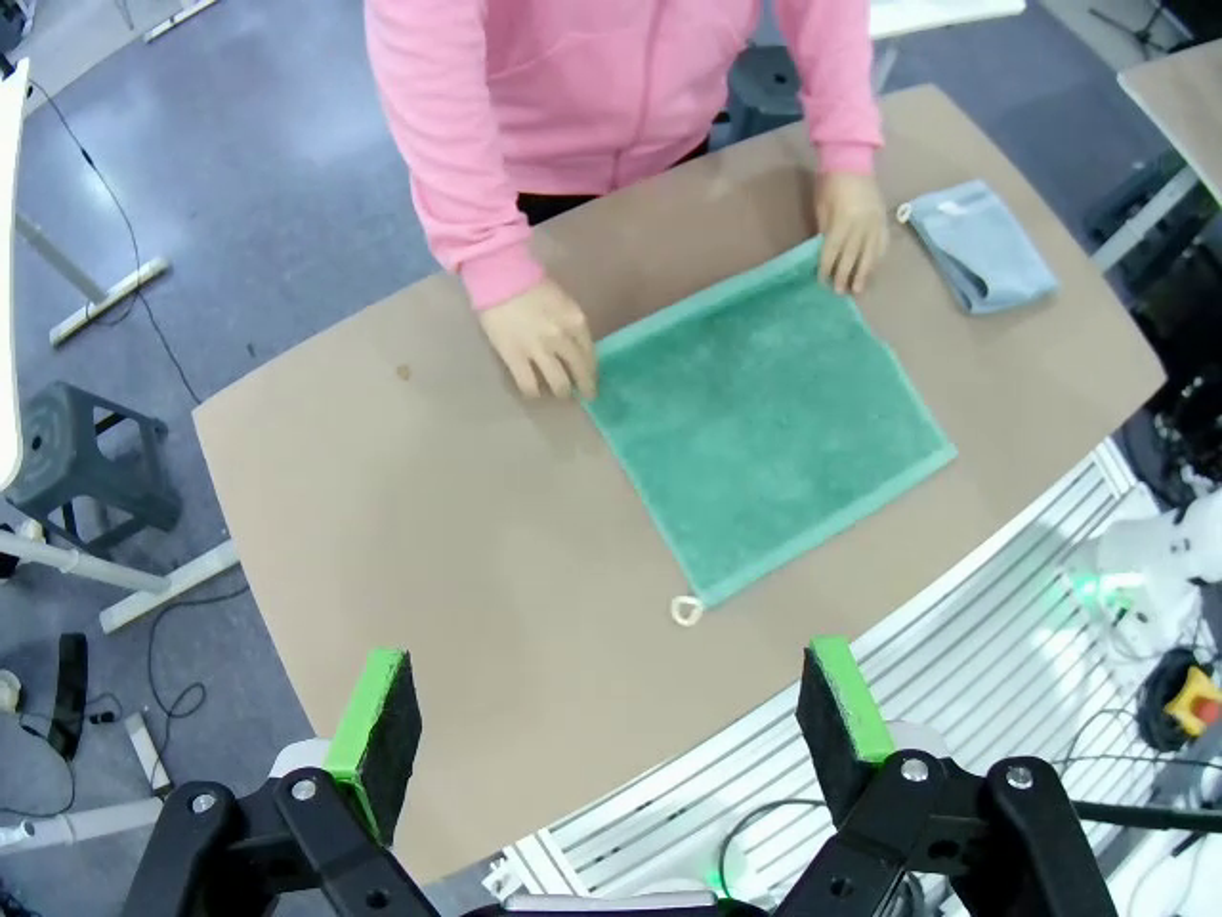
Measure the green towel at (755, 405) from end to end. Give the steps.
Physical size ≈ 30.4 cm
Endpoints: (692, 296), (831, 534)
Size in pixels = √((831 − 692)² + (534 − 296)²) = 276 px
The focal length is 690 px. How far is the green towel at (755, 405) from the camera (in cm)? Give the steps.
Distance = focal length × physical size ÷ size in pixels = 690 × 30.4 ÷ 276 = 76.0 cm
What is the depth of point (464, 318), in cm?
77.1
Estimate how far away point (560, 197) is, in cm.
91.9
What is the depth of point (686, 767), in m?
0.763
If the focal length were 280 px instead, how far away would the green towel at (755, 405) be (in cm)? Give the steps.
Distance = focal length × physical size ÷ size in pixels = 280 × 30.4 ÷ 276 = 30.8 cm
